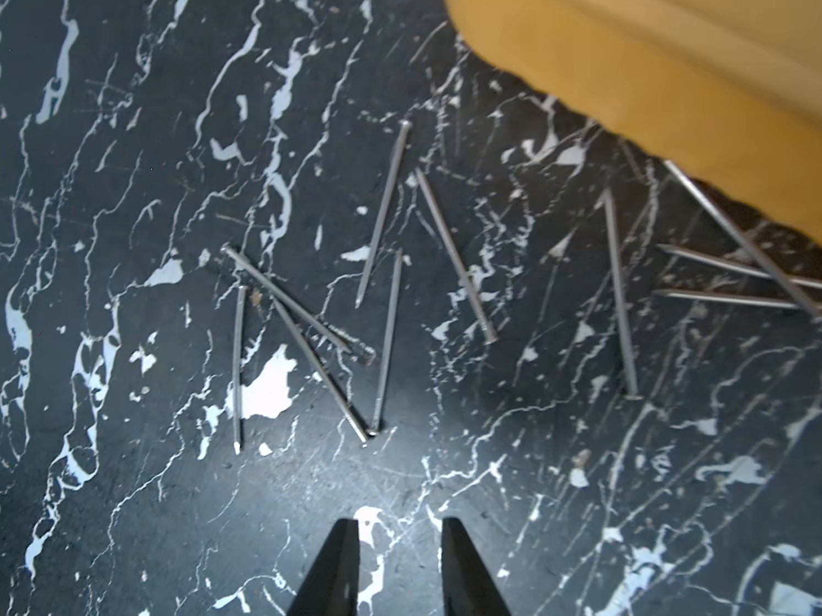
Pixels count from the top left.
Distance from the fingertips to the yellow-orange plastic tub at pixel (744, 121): 13.2 centimetres.
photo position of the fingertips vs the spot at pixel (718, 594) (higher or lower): Higher.
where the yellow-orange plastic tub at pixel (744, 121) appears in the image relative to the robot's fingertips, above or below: Above.
